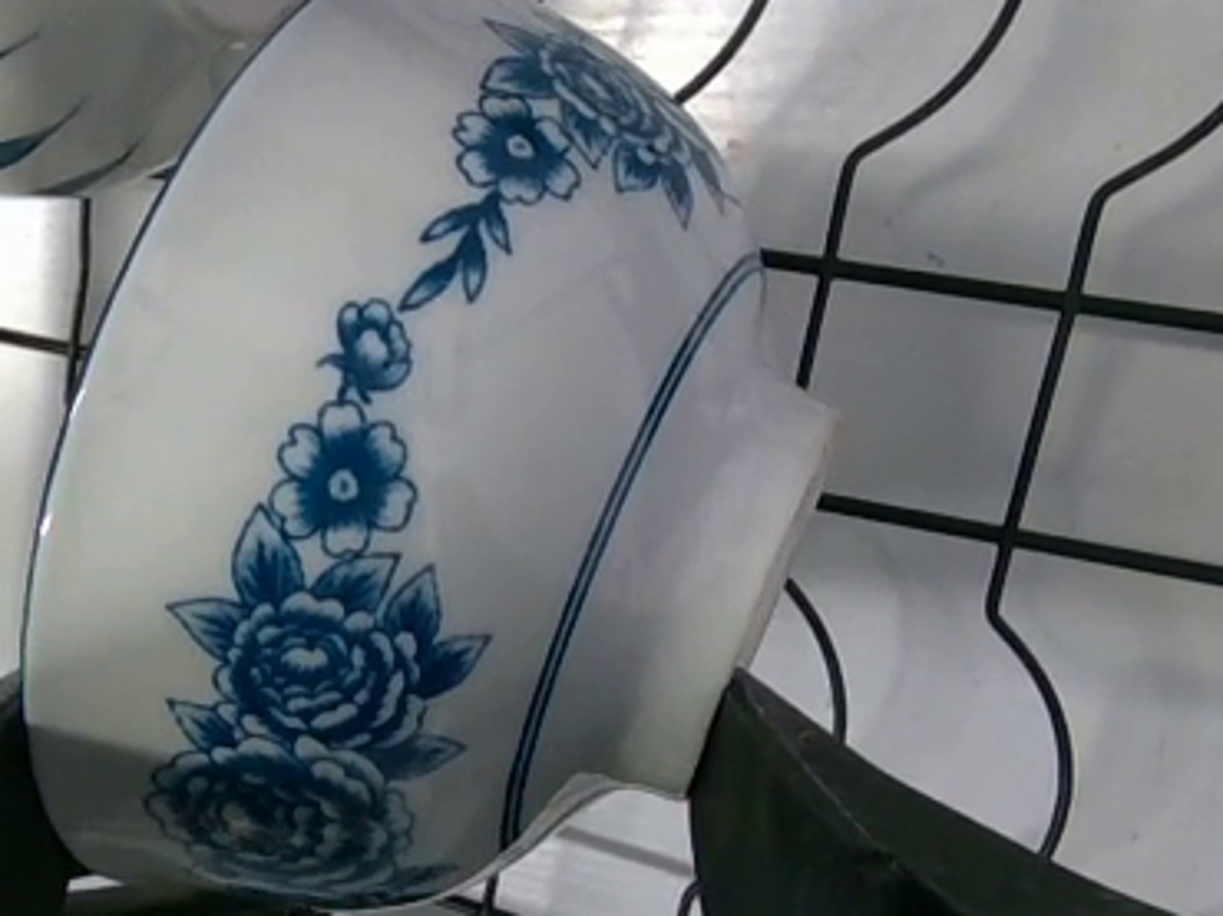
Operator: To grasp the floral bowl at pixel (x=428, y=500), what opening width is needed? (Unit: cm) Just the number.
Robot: 6.6
